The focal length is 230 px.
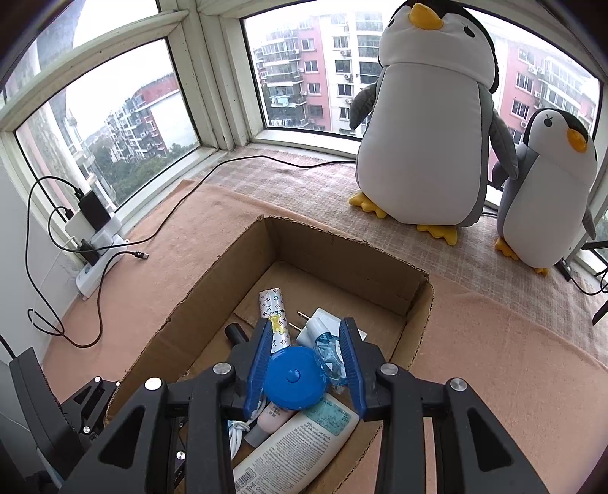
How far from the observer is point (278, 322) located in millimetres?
200

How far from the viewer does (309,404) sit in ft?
0.47

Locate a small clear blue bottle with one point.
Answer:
(328, 353)

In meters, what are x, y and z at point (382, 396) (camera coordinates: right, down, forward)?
(0.025, 0.043, 0.065)

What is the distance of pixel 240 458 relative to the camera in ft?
0.46

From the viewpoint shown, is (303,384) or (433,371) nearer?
(303,384)

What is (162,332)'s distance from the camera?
16.0 cm

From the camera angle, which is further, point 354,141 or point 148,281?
point 354,141

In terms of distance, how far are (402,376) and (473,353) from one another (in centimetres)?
17.0

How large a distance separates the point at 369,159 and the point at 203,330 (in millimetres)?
262

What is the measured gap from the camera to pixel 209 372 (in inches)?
2.84

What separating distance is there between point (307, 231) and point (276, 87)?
38.7 centimetres

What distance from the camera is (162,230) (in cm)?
33.7

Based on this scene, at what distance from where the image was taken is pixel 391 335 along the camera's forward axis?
19.2 centimetres

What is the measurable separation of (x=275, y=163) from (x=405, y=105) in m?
0.28

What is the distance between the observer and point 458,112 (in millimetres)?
155

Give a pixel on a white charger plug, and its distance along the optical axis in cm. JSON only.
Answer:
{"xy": [331, 320], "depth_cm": 18.1}

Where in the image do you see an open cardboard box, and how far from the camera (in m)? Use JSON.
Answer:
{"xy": [213, 289], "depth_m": 0.197}

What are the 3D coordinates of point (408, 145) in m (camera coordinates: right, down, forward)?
(0.108, -0.125, 0.207)

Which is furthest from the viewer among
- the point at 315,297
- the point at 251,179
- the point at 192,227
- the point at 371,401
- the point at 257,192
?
the point at 251,179

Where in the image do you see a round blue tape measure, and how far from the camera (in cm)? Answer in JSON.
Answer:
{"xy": [295, 382], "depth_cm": 15.0}
